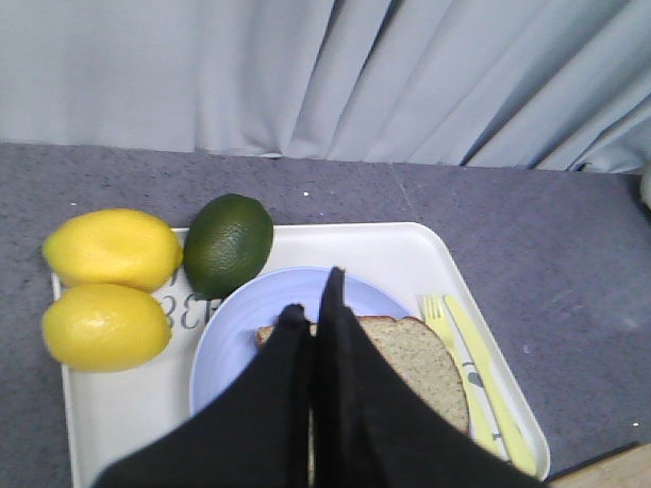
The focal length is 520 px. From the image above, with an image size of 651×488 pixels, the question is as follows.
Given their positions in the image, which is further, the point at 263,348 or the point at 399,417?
the point at 263,348

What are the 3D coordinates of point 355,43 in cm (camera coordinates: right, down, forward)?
(2.5, -16.7, 42.8)

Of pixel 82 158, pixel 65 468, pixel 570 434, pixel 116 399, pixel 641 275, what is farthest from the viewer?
pixel 641 275

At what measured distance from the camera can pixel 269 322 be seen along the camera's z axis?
0.43m

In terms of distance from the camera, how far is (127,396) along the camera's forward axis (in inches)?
13.88

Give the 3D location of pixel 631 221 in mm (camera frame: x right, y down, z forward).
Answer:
(470, -35, 810)

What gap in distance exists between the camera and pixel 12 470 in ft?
1.00

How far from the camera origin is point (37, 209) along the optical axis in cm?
39.7

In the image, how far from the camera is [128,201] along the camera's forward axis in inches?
17.24

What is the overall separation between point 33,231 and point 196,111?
0.17 m

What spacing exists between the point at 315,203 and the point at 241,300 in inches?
6.55

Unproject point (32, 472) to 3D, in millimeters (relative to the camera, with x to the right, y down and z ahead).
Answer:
(-169, 132, 308)

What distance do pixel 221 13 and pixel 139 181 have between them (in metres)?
0.16

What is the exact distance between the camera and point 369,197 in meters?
0.58

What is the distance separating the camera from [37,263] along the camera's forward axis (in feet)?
1.23

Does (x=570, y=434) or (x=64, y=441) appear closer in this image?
(x=64, y=441)

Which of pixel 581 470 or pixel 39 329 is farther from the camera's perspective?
pixel 581 470

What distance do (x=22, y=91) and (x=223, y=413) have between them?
0.40 m

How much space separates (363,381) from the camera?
0.08m

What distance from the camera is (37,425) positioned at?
0.32 meters

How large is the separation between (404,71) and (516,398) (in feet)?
1.05

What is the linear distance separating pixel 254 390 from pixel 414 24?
1.379 ft

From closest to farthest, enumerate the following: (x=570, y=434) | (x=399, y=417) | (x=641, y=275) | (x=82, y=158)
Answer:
(x=399, y=417) < (x=82, y=158) < (x=570, y=434) < (x=641, y=275)
